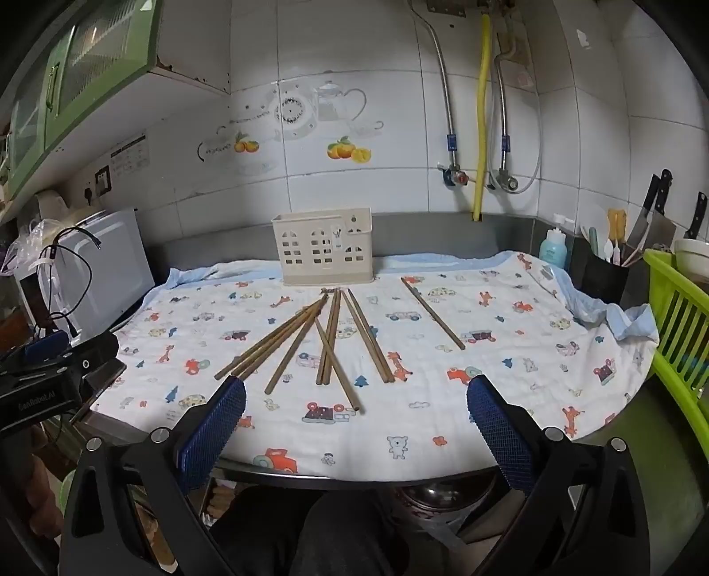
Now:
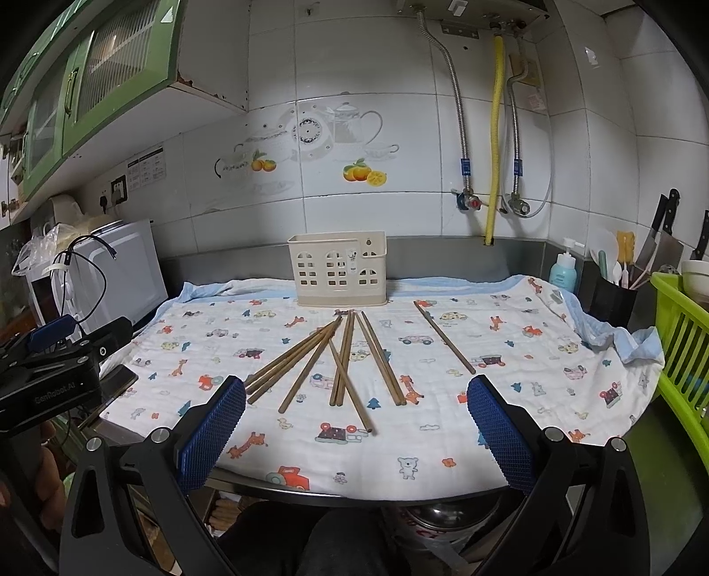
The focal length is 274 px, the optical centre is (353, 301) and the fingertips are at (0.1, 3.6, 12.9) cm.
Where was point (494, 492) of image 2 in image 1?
[487, 471]
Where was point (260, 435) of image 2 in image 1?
[247, 418]
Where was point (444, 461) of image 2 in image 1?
[435, 439]
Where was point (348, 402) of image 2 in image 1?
[335, 380]
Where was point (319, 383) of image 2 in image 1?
[305, 362]
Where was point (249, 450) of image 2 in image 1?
[235, 433]
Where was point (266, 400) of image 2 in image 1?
[252, 381]
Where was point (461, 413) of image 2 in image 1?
[451, 390]
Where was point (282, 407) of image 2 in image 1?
[268, 388]
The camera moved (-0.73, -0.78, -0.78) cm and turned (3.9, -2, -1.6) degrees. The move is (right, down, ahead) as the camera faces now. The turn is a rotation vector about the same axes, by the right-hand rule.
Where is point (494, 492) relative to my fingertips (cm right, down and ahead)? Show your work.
Same point in image 1: (487, 471)
Lens distortion: too large to triangulate
Depth by eye ≈ 19.3 cm
Right of the camera ≈ 13.8 cm
Down from the camera ≈ 18.7 cm
Offset = (right, down, depth) − fingertips = (13.8, 18.7, 19.3) − (0.1, 3.6, 12.9) = (13.7, 15.1, 6.4) cm
Between the fingers? no
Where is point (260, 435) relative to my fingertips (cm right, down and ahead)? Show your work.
Same point in image 1: (247, 418)
Lens distortion: too large to triangulate
Depth by eye ≈ 27.7 cm
Right of the camera ≈ -10.8 cm
Down from the camera ≈ 15.6 cm
Offset = (right, down, depth) − fingertips = (-10.8, 15.6, 27.7) − (0.1, 3.6, 12.9) = (-10.9, 12.0, 14.8) cm
Between the fingers? no
